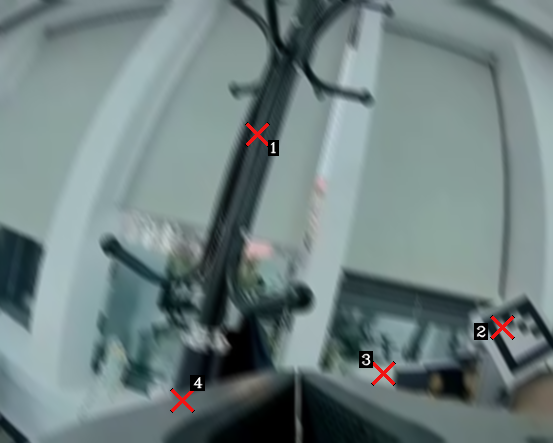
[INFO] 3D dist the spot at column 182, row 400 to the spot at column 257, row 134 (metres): 0.291
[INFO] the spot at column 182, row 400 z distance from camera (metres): 0.075
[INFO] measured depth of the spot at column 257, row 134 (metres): 0.309
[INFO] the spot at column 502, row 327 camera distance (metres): 0.146
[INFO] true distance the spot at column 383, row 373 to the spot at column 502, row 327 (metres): 0.109
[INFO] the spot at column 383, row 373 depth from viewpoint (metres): 0.188
